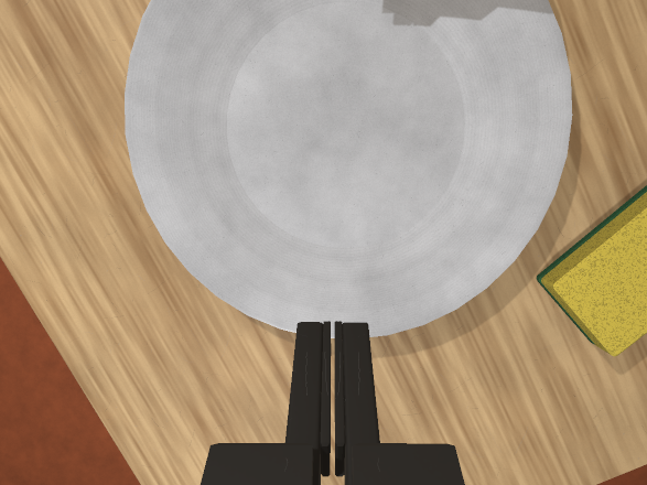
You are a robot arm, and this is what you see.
[request] I'm trying to tell which is farther from the camera, the sponge at pixel (638,265) or the point at (35,383). Use a full sentence.
[reply] From the camera's viewpoint, the farther of the sponge at pixel (638,265) and the point at (35,383) is the point at (35,383).
[request] Where along the depth axis is the point at (97,336), counting from the camera (centimeters)? Use a full sentence.
[reply] In this image, the depth of the point at (97,336) is roughly 28.8 centimetres.
[request] Is the plate at pixel (347,129) nearer than 30 centimetres to the camera or not?
[reply] yep
[request] Distance, the sponge at pixel (638,265) to the plate at pixel (347,129) (centimeters)? Use a full sentence.
[reply] The direct distance between the sponge at pixel (638,265) and the plate at pixel (347,129) works out to 18.8 centimetres.
